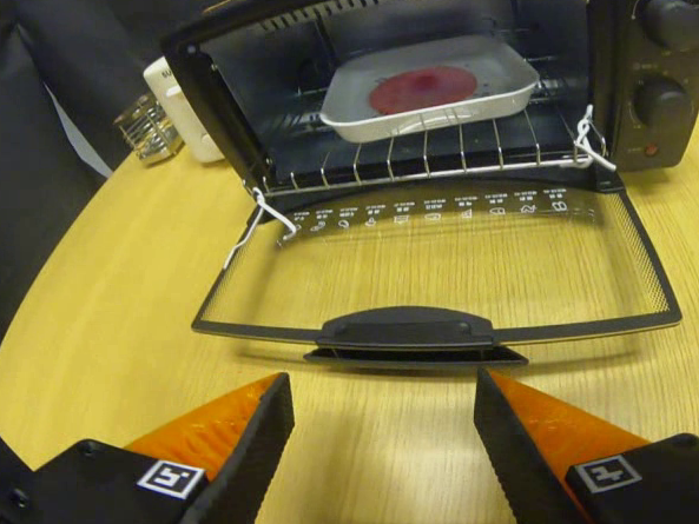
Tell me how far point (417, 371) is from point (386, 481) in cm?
7.0

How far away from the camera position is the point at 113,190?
473 millimetres

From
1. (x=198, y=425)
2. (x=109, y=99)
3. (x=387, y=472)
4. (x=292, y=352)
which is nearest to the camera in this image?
(x=198, y=425)

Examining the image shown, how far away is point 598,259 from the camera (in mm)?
185

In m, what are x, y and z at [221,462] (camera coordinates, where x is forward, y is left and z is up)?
(0.087, 0.037, -0.065)

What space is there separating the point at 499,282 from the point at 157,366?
0.792 feet

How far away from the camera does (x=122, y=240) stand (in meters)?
0.368

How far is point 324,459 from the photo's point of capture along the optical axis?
171 mm

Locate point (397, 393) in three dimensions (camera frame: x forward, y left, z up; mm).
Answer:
(184, -23, -78)

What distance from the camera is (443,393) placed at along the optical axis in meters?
0.175

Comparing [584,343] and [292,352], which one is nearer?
[584,343]

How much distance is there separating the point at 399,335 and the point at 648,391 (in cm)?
13.2

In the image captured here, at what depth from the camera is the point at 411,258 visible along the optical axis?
0.234 meters

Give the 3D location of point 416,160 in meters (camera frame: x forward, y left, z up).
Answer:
(0.226, -0.041, 0.072)

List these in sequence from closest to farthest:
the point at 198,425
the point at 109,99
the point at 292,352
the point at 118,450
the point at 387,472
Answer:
1. the point at 118,450
2. the point at 198,425
3. the point at 387,472
4. the point at 292,352
5. the point at 109,99

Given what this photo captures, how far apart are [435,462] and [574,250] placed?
6.11 inches

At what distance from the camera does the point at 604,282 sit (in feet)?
0.580

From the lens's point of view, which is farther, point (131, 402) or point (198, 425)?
point (131, 402)

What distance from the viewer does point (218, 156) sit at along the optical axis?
1.272ft

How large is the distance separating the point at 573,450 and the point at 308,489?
13.9 centimetres

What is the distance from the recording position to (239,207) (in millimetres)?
329

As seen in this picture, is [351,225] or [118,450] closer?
[118,450]
